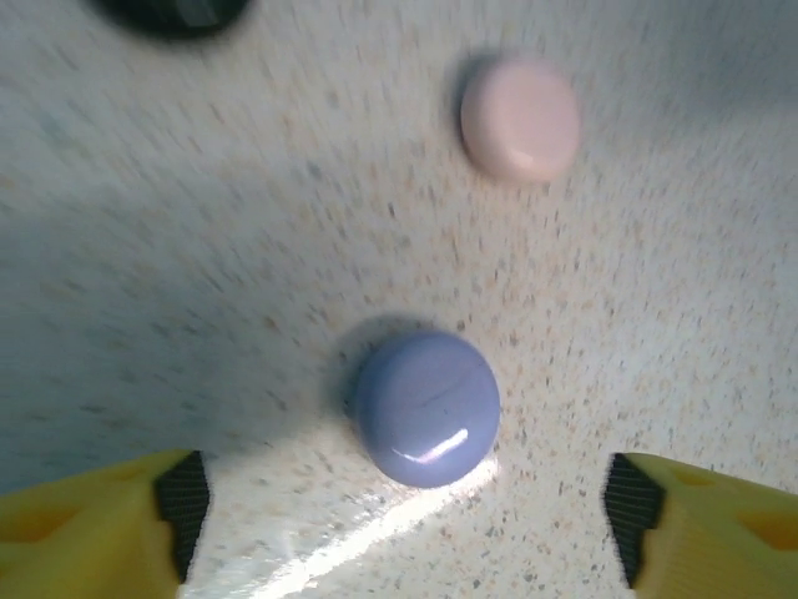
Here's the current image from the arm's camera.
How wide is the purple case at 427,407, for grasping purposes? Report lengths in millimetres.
48 mm

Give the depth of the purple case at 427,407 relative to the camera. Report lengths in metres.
0.146 m

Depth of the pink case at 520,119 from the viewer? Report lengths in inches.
6.8 in

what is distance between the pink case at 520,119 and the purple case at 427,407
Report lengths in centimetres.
10.6 cm

